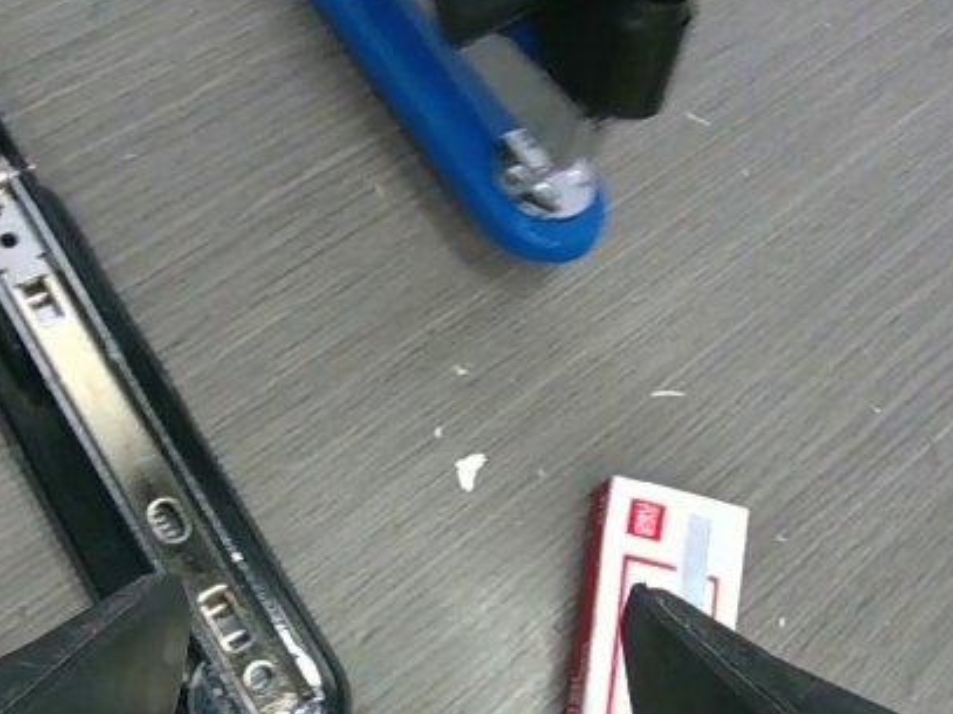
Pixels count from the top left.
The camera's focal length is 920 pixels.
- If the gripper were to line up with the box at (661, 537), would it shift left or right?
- Right
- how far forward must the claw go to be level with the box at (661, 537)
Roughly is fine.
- ~0.06 metres
